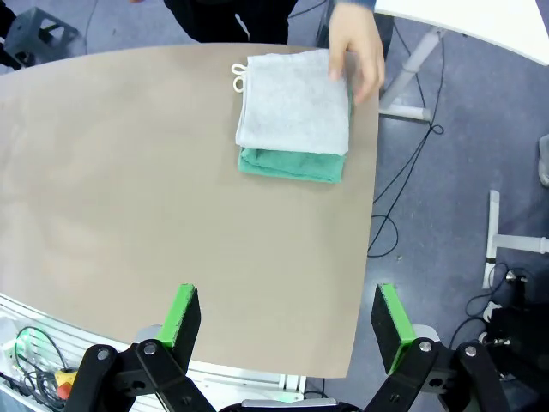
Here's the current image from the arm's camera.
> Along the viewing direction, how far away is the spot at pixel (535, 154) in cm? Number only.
133.4
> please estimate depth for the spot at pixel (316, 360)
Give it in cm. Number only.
50.5
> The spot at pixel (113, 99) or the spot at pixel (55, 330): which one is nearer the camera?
spot at pixel (113, 99)
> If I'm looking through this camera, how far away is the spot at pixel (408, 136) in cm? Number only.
138.4
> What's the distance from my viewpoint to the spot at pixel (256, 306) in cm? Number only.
51.7
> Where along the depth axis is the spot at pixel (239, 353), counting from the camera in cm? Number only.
51.5
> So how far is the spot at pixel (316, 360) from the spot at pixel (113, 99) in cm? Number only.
63.8
